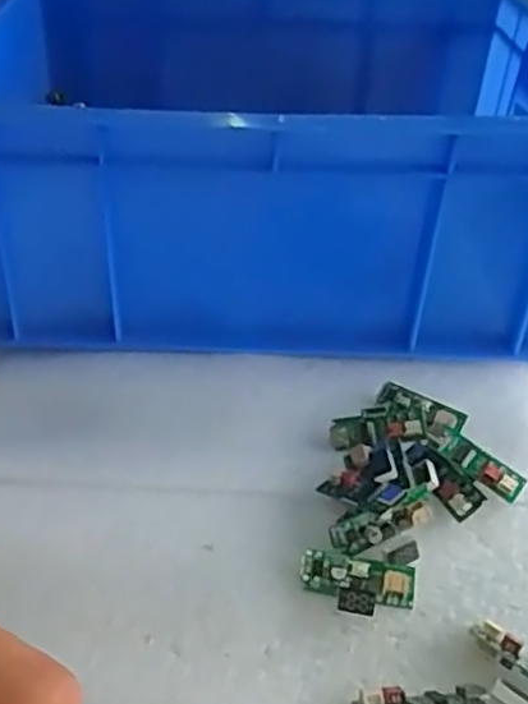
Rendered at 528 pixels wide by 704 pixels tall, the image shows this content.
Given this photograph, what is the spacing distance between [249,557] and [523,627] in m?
0.095

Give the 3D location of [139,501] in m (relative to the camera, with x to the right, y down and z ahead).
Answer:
(-0.049, 0.058, 0.295)

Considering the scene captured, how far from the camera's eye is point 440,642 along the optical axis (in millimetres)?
256

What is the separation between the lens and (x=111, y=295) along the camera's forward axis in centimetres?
36.6

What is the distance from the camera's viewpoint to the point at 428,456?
0.310 m

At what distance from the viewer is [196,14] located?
51.0 centimetres

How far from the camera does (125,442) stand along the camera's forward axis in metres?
0.324

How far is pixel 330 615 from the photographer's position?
0.261 m

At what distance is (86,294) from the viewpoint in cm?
36.6

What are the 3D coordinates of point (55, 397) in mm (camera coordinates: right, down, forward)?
(-98, 21, 351)

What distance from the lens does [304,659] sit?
24.9 cm

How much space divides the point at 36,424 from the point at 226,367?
0.095 meters

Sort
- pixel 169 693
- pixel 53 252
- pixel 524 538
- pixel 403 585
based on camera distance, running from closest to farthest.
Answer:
1. pixel 169 693
2. pixel 403 585
3. pixel 524 538
4. pixel 53 252

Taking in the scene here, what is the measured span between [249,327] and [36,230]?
0.115 metres

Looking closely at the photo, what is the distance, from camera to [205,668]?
244mm

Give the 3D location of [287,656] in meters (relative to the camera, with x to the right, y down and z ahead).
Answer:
(0.007, 0.098, 0.249)

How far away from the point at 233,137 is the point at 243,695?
0.209 metres

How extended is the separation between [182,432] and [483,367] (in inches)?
6.07

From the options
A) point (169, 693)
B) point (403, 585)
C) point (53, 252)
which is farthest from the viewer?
point (53, 252)

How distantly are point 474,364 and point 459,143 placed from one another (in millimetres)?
119

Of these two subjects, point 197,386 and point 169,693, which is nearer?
point 169,693

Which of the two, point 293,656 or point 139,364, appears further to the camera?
point 139,364

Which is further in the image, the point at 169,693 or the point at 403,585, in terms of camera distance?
the point at 403,585
